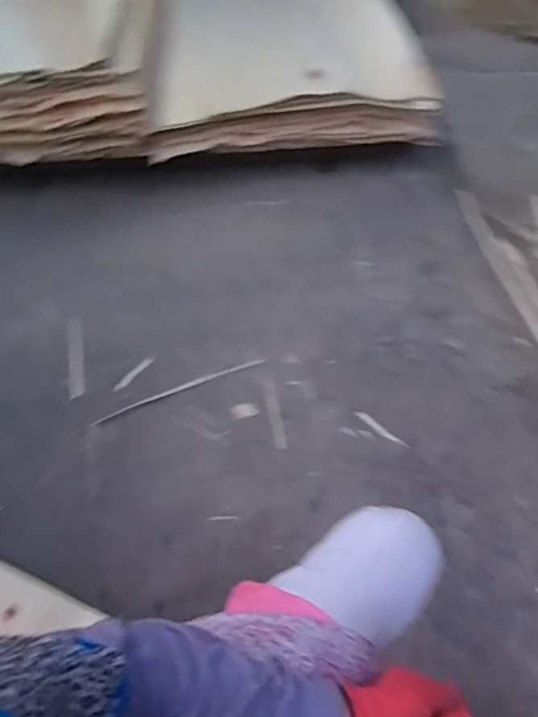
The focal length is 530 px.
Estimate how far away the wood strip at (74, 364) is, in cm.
130.7
